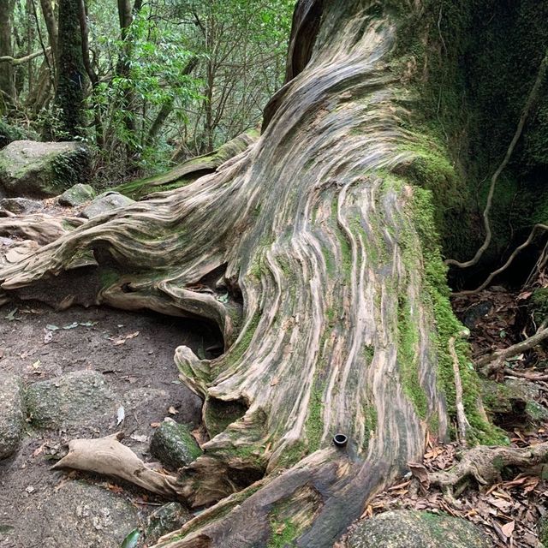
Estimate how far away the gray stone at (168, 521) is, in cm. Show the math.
Edge pixels: (144, 540), (190, 512)
Actual span ~ 27.1 cm
Apparent span = sqrt((190 - 144)**2 + (540 - 512)**2) = 54 px
Focal length ~ 480 px
Distance from the camera = focal length * actual span / apparent span = 480 * 27.1 / 54 = 240.9 cm
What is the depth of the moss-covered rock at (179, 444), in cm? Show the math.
Edge pixels: (157, 426), (193, 461)
Actual span ~ 29.1 cm
Apparent span = sqrt((193 - 157)**2 + (461 - 426)**2) = 50 px
Distance from the camera = focal length * actual span / apparent span = 480 * 29.1 / 50 = 279.4 cm
